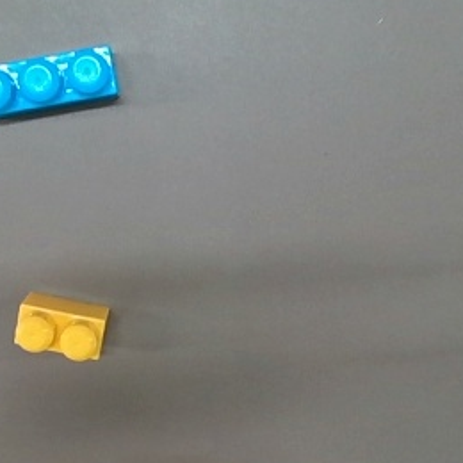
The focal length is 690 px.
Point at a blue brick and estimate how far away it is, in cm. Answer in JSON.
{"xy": [41, 84], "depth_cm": 44.3}
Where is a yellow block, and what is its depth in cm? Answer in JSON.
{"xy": [52, 324], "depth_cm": 49.4}
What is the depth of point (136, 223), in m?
0.52
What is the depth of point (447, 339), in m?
0.54
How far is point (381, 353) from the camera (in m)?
0.54
